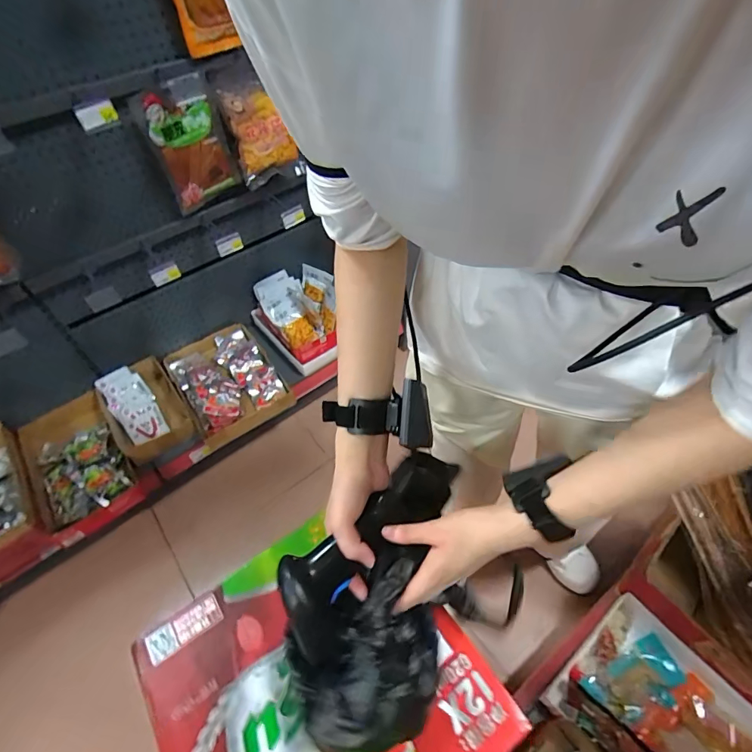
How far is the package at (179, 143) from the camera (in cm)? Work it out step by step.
Opposite edges: (158, 87), (215, 198)
Real size: about 30.1 cm
Size in the image = sqrt((215 - 158)^2 + (198 - 87)^2) = 125 px
Focal length: about 430 px
Depth = focal length * real size / size in the image = 430 * 30.1 / 125 = 103.5 cm
